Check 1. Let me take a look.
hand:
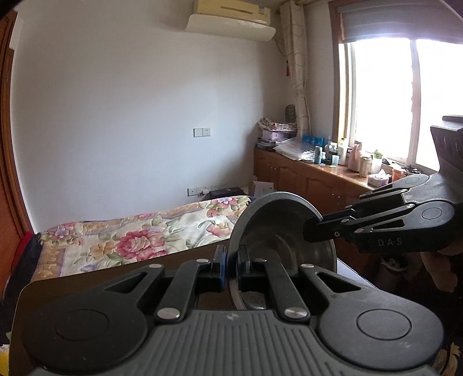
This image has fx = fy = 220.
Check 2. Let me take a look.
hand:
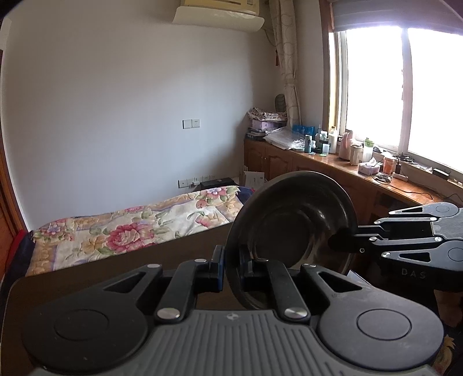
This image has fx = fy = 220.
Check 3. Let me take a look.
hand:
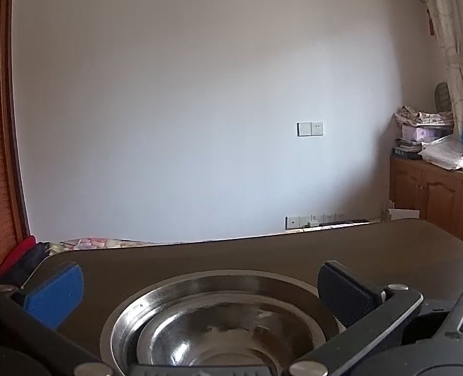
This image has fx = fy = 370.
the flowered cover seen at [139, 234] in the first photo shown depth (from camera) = 1.09 m
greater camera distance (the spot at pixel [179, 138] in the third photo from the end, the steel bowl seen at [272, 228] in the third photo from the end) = the spot at pixel [179, 138] in the third photo from the end
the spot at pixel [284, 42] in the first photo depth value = 1.85 m
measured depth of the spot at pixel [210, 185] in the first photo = 2.20 m
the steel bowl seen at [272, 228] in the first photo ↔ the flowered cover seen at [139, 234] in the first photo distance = 1.06 m
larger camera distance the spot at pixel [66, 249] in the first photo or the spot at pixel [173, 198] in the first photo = the spot at pixel [173, 198] in the first photo
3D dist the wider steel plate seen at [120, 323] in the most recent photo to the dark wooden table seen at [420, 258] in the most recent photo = 0.41 m
